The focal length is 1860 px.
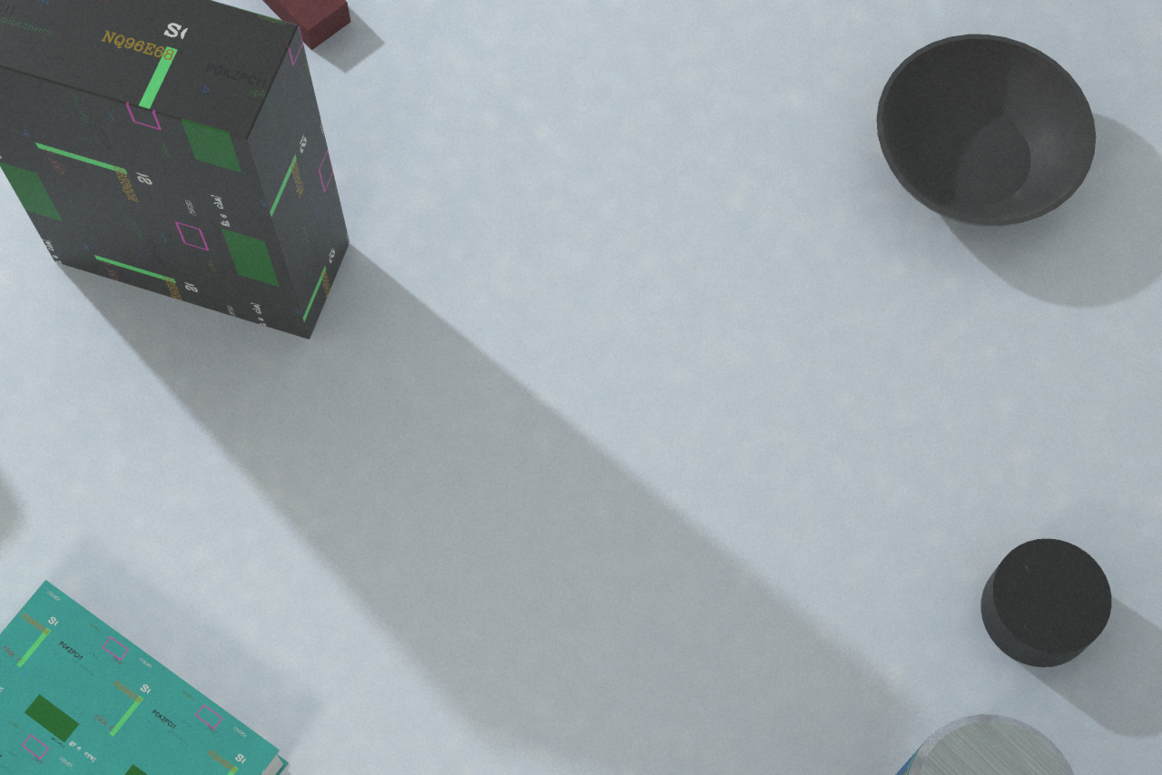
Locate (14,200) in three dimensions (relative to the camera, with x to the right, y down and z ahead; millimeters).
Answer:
(-306, -101, 1006)

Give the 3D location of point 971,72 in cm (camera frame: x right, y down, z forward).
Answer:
(21.5, -17.3, 102.3)

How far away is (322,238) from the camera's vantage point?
94.2cm

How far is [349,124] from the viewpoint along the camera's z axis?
1026 mm

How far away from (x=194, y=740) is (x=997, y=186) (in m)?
0.51

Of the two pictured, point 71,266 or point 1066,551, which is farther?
point 71,266

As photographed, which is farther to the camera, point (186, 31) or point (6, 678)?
point (6, 678)

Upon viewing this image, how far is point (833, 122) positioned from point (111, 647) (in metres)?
0.47

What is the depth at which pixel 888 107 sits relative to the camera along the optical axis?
39.45 inches

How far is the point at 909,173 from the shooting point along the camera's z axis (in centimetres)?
100.4

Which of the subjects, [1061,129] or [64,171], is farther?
[1061,129]

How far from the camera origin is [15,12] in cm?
80.4

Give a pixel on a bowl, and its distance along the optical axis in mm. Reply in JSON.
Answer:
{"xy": [986, 130], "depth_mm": 1024}

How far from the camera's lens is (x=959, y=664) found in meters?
0.91

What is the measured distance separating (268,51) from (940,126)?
401mm

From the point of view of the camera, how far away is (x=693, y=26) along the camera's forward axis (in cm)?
105.2

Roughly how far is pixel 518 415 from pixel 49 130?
274 mm

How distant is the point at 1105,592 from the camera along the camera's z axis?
899mm
